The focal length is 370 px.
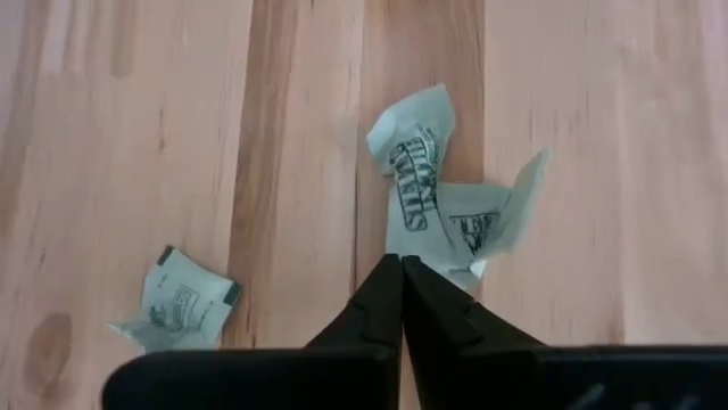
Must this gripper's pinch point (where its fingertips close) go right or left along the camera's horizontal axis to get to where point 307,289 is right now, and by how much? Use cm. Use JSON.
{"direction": "left", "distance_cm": 3.0}

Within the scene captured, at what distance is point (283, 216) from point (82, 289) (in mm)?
79

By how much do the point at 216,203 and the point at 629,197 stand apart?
0.138 meters

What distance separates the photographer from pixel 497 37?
0.127m

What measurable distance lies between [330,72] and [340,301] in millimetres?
80

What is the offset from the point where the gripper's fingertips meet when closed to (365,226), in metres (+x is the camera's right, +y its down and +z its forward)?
(-0.011, -0.012, 0.015)

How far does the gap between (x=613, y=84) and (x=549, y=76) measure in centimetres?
2.0

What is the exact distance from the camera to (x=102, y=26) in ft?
0.476

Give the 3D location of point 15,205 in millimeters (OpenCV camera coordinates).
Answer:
(-134, 0, 139)

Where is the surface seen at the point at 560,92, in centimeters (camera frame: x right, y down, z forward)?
(6.5, -3.8, 12.3)

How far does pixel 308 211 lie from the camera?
0.127 metres

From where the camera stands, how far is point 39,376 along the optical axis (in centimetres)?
12.9

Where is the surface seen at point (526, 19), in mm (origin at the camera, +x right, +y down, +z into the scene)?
(55, -65, 127)

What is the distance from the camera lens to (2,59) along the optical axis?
0.148m

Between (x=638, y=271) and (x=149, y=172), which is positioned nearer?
(x=638, y=271)

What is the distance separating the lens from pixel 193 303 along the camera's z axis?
122mm

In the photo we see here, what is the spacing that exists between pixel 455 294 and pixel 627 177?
8.1 centimetres

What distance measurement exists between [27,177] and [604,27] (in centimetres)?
21.7

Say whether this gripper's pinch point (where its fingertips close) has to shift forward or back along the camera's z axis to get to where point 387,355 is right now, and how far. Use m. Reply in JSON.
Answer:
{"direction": "back", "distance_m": 0.074}

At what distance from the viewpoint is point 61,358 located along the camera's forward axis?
0.129m

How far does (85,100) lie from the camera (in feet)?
0.464

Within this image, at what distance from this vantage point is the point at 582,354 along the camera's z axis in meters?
0.035

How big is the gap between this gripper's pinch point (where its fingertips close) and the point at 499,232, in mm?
34
